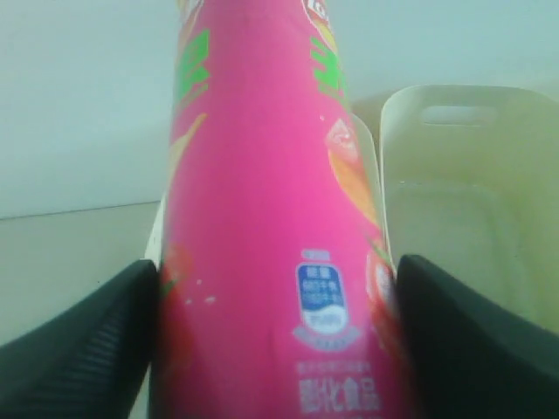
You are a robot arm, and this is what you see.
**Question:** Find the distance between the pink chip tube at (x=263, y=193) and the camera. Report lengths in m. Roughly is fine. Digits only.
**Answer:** 0.10

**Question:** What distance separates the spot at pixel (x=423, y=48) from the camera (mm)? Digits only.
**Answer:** 367

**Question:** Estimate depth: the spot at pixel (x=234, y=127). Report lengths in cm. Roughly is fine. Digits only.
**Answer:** 11

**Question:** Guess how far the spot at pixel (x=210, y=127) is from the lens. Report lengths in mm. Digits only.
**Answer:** 112

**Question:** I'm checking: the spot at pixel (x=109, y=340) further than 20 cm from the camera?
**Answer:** No

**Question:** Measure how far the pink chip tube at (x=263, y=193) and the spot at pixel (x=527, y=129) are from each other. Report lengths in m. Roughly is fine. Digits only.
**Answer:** 0.41

